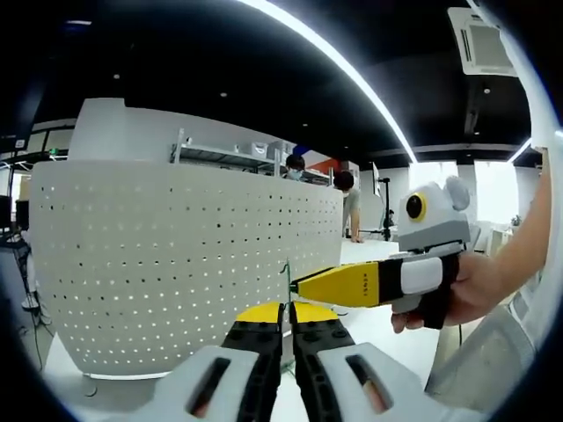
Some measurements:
depth at the spot at column 311, row 76:
6.5 feet
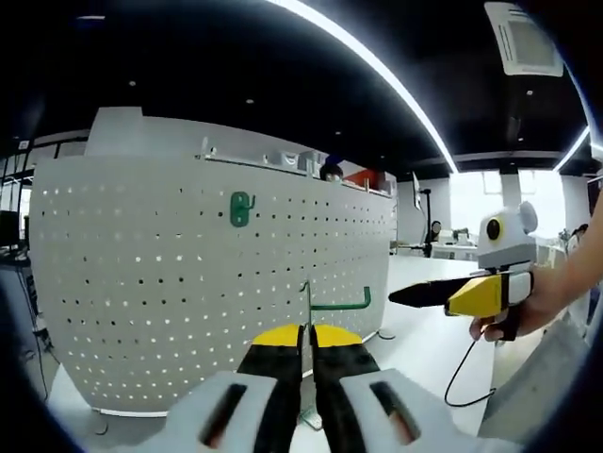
depth at the spot at column 434, row 195:
15.4 feet
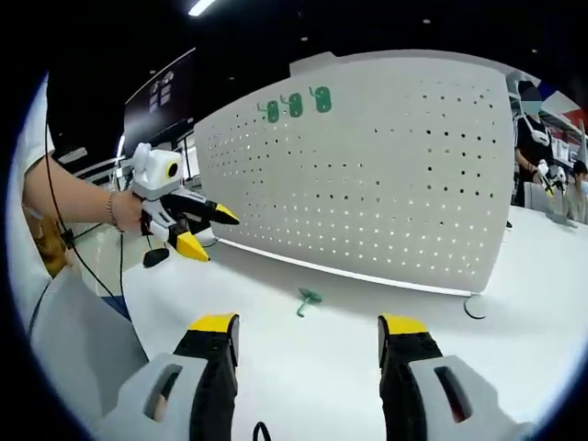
depth at the spot at column 344, row 289:
1.1 feet
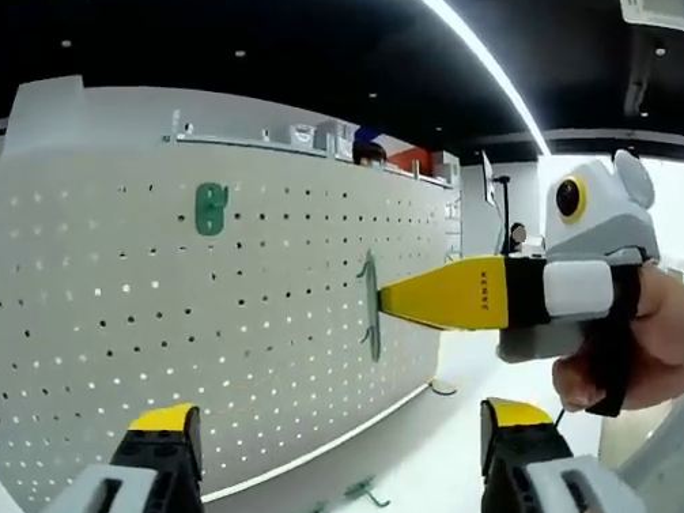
depth at the spot at column 185, row 248:
0.7 feet
